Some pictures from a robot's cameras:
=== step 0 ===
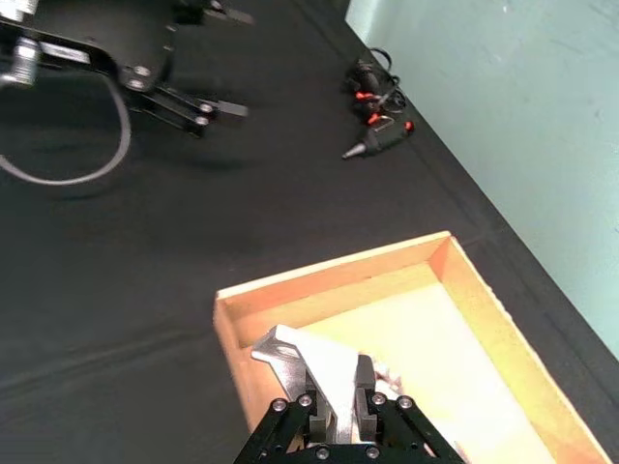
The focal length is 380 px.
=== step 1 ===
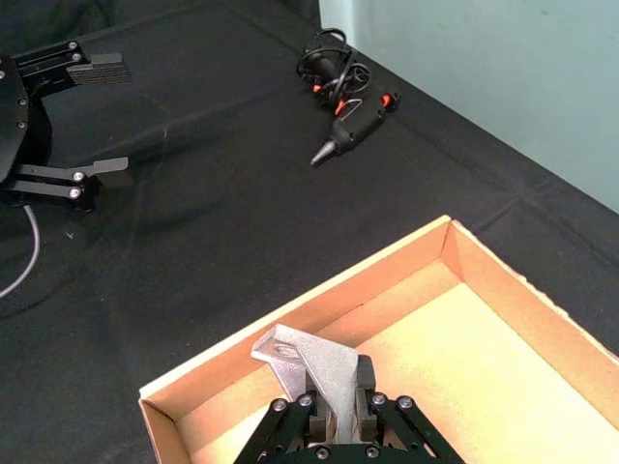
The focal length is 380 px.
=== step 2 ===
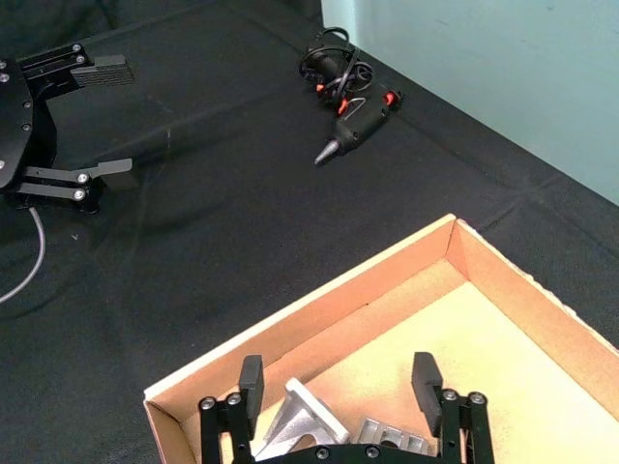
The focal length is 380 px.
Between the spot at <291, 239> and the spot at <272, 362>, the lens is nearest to the spot at <272, 362>.
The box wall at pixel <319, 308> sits 218 mm from the camera.
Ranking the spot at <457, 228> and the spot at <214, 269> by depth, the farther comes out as the spot at <214, 269>.
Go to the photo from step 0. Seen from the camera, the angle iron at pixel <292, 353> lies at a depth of 161 mm.
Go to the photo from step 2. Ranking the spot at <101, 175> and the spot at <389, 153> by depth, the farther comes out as the spot at <389, 153>.
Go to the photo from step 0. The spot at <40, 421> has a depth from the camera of 204 mm.
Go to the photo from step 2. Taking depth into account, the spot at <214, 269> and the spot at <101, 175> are 101 mm apart.
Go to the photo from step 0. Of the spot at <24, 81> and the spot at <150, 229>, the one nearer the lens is the spot at <24, 81>.
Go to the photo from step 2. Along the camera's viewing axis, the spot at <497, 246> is 267 mm out.
